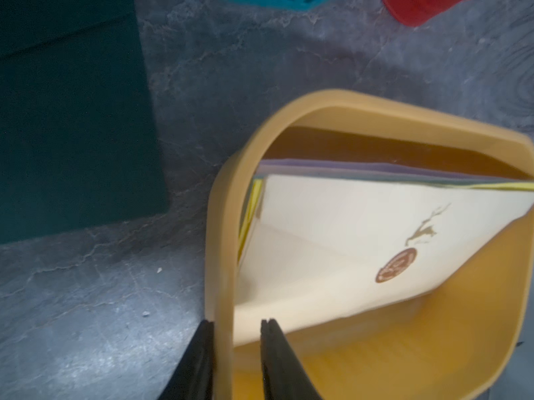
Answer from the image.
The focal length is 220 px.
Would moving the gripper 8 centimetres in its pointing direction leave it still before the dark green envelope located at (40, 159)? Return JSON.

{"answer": false}

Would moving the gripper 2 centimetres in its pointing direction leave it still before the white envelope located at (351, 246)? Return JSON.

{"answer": true}

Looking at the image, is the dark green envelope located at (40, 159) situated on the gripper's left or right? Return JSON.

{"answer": "left"}

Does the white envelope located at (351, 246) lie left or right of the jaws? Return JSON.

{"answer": "right"}

